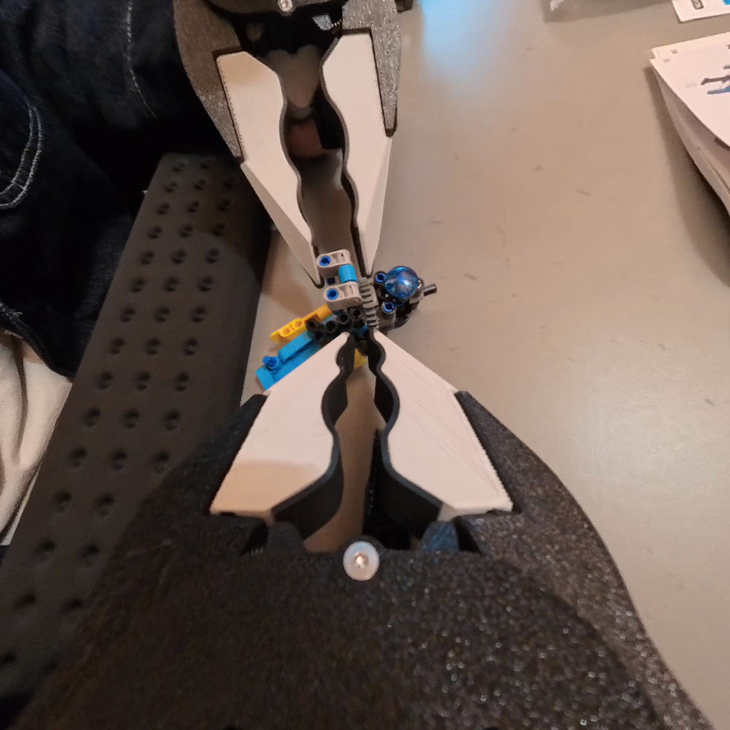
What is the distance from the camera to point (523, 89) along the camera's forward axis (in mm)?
223

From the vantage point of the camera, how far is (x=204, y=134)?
24.2 cm

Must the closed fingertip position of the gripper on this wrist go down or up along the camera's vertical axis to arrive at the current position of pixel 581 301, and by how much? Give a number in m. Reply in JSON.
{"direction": "up", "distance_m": 0.018}

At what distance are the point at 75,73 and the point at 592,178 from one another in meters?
0.376

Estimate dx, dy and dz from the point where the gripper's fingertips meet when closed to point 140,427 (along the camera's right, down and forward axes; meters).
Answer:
(-0.120, 0.049, 0.012)

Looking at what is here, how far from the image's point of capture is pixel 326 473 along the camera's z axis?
0.231ft

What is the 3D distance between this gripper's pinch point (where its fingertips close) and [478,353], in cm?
6.3

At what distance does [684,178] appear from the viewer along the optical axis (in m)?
0.172

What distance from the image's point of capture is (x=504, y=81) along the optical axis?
230 mm

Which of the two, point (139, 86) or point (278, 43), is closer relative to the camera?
point (278, 43)

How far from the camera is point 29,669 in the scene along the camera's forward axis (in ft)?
0.429

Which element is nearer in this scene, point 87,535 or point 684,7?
point 87,535

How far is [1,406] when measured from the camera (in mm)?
211

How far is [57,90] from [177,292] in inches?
8.52

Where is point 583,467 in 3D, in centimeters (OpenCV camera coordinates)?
(9.6, 4.5, 13.5)

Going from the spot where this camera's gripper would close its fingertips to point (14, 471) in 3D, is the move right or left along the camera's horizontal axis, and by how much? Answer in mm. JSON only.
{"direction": "left", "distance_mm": 244}

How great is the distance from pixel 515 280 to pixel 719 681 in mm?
175

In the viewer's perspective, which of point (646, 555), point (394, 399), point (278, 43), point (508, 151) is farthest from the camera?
point (508, 151)

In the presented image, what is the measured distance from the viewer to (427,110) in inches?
9.35

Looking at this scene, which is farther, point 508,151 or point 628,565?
point 508,151

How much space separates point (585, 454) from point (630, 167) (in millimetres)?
174

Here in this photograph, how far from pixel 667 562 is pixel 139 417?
249 millimetres

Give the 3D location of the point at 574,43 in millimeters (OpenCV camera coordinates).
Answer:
(155, -238, 227)

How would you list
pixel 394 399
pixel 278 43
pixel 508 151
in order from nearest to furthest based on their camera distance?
pixel 394 399, pixel 278 43, pixel 508 151

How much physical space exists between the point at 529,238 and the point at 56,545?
29.5 centimetres

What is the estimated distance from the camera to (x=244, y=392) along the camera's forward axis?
0.186 metres

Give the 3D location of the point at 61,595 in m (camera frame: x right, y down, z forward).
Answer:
(-0.138, 0.105, 0.140)
